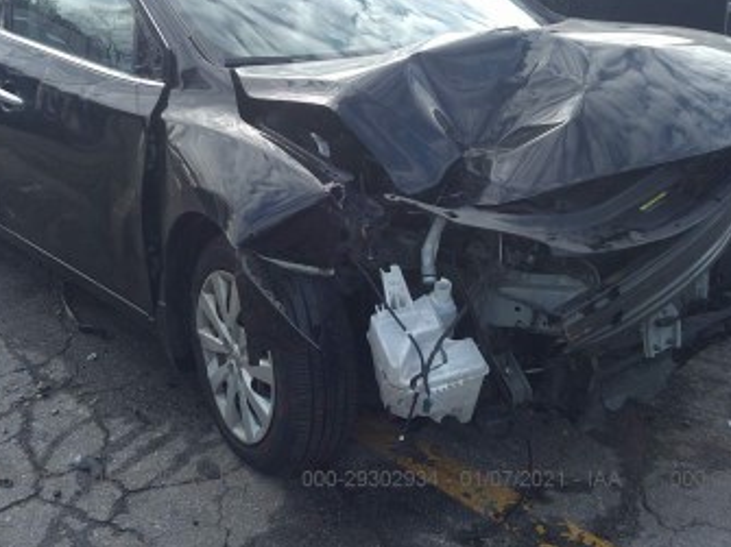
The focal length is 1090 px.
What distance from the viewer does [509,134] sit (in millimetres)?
2964

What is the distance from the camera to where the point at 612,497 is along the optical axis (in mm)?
3309

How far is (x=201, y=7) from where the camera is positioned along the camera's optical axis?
141 inches

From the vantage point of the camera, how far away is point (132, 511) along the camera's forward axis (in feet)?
10.7

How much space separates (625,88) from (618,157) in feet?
0.94

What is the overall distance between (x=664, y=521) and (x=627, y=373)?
433 mm

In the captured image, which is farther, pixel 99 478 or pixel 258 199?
pixel 99 478

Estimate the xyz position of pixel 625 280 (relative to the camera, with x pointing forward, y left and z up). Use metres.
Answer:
(2.88, -0.67, -0.01)

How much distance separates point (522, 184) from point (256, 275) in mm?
758

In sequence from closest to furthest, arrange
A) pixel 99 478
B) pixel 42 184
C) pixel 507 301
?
pixel 507 301 < pixel 99 478 < pixel 42 184

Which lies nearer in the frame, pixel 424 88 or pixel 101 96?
pixel 424 88

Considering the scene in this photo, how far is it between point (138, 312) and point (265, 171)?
3.44 feet

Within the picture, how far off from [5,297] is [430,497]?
2397mm

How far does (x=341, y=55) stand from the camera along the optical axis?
3565 mm

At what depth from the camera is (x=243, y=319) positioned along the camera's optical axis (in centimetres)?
322

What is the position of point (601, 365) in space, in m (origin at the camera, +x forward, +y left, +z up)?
(3.11, -0.66, -0.25)

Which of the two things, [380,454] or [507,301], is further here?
[380,454]

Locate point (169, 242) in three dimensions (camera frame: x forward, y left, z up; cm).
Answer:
(344, 63, 10)

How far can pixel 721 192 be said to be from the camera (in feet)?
9.94

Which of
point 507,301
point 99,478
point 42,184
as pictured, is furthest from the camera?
point 42,184

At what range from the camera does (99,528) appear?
10.5 feet

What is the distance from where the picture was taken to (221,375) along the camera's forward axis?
11.3ft

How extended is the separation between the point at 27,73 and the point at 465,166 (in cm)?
198
